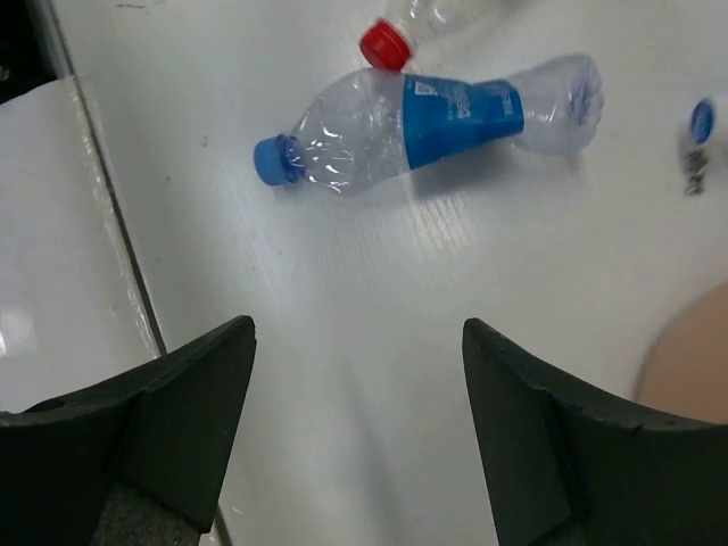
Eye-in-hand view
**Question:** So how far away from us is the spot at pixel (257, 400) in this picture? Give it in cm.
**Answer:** 32.0

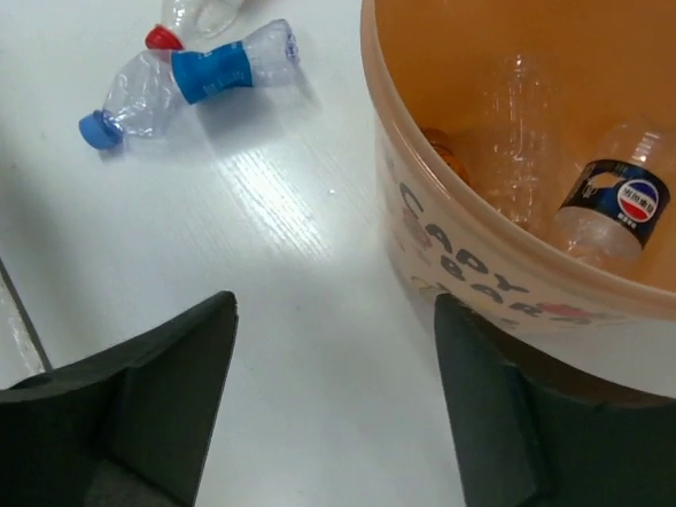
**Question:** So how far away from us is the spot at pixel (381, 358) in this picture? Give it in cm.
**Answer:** 36.8

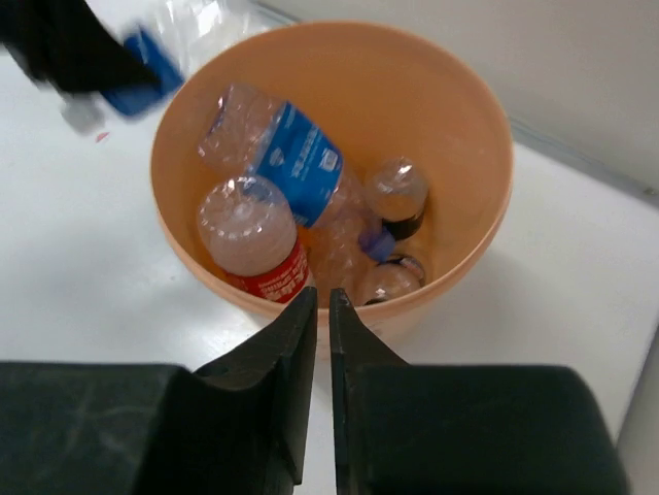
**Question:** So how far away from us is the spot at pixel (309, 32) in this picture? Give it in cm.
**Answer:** 31.5

